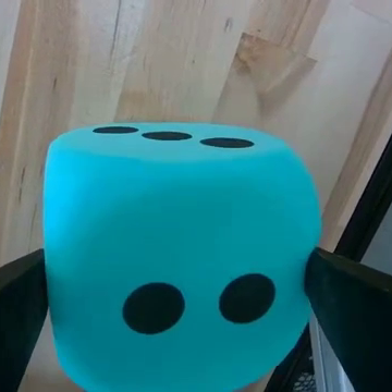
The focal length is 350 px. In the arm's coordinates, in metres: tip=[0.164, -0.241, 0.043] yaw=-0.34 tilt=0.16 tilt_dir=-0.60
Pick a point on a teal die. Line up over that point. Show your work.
Teal die: pixel (176, 284)
Spot straight below the gripper: (180, 260)
Gap right in the image ≈ -0.005 m
Gap up in the image ≈ 0.001 m
Image right, in the arm's axes = (cos(yaw), sin(yaw)) = (cos(-0.34), sin(-0.34)) = (0.943, -0.333)
Image up, in the arm's axes = (-sin(yaw), cos(yaw)) = (0.333, 0.943)
Move = gap right * image right + gap up * image up = -0.005 * (0.943, -0.333) + 0.001 * (0.333, 0.943) = (-0.004, 0.003) m
New position = tip + move = (0.164, -0.241) + (-0.004, 0.003) = (0.160, -0.238) m
Distance to move = sqrt((-0.004)^2 + 0.003^2) = 0.005 m
Lined up before the move (within 0.02 m)? 0.005 < 0.02, so yes
